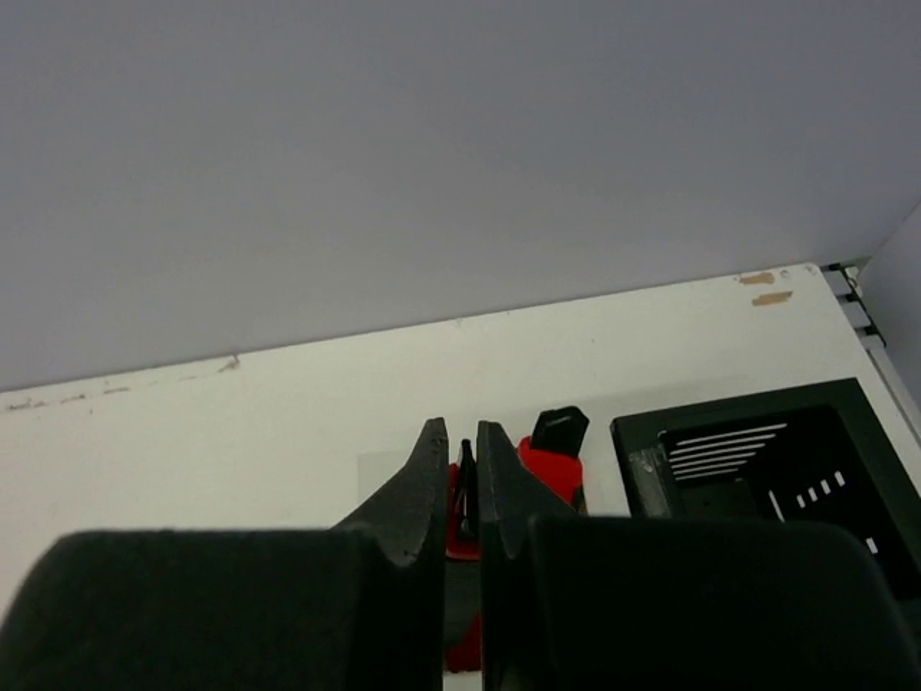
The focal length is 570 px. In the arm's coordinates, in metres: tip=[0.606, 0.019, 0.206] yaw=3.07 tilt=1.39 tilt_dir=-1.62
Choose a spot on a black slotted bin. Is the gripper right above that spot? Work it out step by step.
Black slotted bin: at (803, 452)
Spot straight below the gripper: (491, 580)
Offset right in the image ~ 0.148 m
Offset up in the image ~ 0.036 m
Image right, in the arm's axes = (cos(yaw), sin(yaw)) = (cos(3.07), sin(3.07)) = (-0.997, 0.072)
Image up, in the arm's axes = (-sin(yaw), cos(yaw)) = (-0.072, -0.997)
Move = offset right * image right + offset up * image up = 0.148 * (-0.997, 0.072) + 0.036 * (-0.072, -0.997) = (-0.150, -0.025) m
Target = tip + move = (0.606, 0.019) + (-0.150, -0.025) = (0.456, -0.006) m
Distance to move = sqrt((-0.150)**2 + (-0.025)**2) = 0.152 m
Lined up (within 0.02 m)? 0.152 >= 0.02, so no
